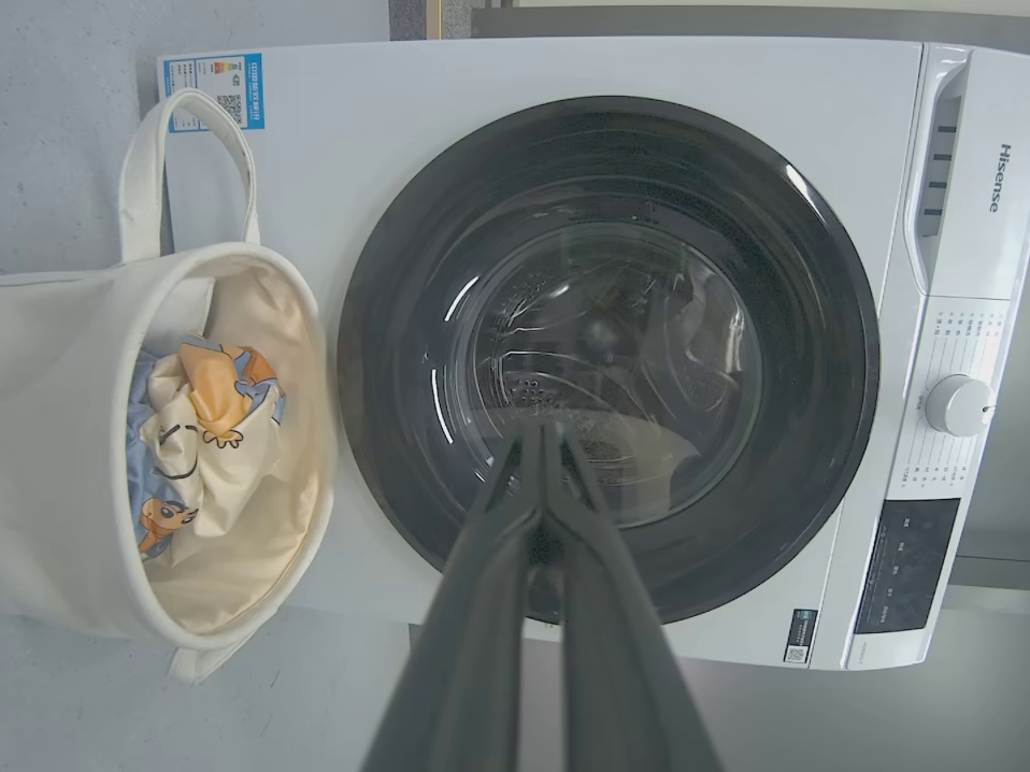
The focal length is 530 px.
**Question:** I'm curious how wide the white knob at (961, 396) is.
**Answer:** 55 mm.

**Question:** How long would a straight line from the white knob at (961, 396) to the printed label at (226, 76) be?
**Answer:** 741 mm.

